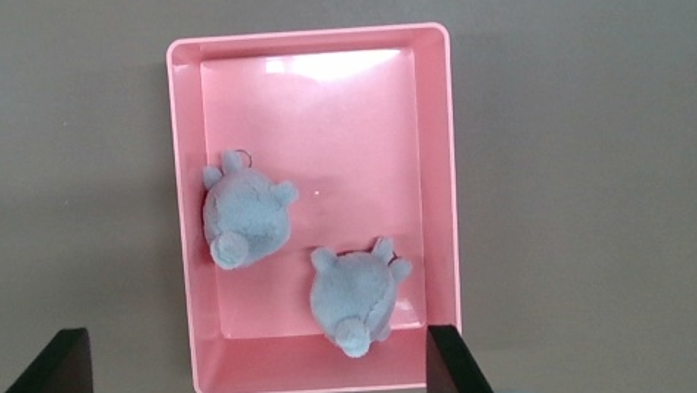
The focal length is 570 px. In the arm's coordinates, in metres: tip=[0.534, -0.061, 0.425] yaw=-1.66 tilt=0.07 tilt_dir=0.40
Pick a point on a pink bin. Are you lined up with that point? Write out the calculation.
Pink bin: pixel (340, 112)
Going straight down, the gripper lands at: (294, 162)
Error right in the image ≈ 0.048 m
Error up in the image ≈ 0.051 m
Image right, in the arm's axes = (cos(yaw), sin(yaw)) = (cos(-1.66), sin(-1.66)) = (-0.089, -0.996)
Image up, in the arm's axes = (-sin(yaw), cos(yaw)) = (0.996, -0.089)
Move = error right × image right + error up × image up = 0.048 × (-0.089, -0.996) + 0.051 × (0.996, -0.089) = (0.047, -0.052) m
Goal = tip + move = (0.534, -0.061) + (0.047, -0.052) = (0.581, -0.113) m
Distance to move = √(0.047² + (-0.052)²) = 0.070 m
Lined up (within 0.02 m)? 0.070 ≥ 0.02, so no
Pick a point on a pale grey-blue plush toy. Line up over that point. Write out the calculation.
Pale grey-blue plush toy: pixel (244, 206)
Going straight down, the gripper lands at: (294, 162)
Error right in the image ≈ -0.044 m
Error up in the image ≈ -0.031 m
Image right, in the arm's axes = (cos(yaw), sin(yaw)) = (cos(-1.66), sin(-1.66)) = (-0.089, -0.996)
Image up, in the arm's axes = (-sin(yaw), cos(yaw)) = (0.996, -0.089)
Move = error right × image right + error up × image up = -0.044 × (-0.089, -0.996) + (-0.031) × (0.996, -0.089) = (-0.027, 0.047) m
Goal = tip + move = (0.534, -0.061) + (-0.027, 0.047) = (0.507, -0.014) m
Distance to move = √((-0.027)² + 0.047²) = 0.054 m
Lined up before moving (within 0.02 m)? 0.054 ≥ 0.02, so no
